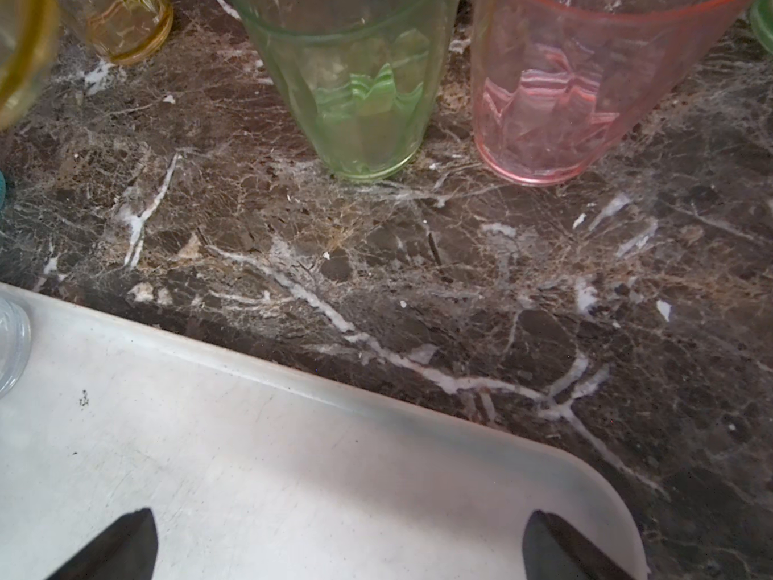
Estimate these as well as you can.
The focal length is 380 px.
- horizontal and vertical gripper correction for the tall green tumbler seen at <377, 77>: Right by 2 centimetres, up by 10 centimetres.
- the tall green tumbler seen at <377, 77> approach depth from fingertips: 9 centimetres.
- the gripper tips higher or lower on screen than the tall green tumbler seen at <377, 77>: Lower.
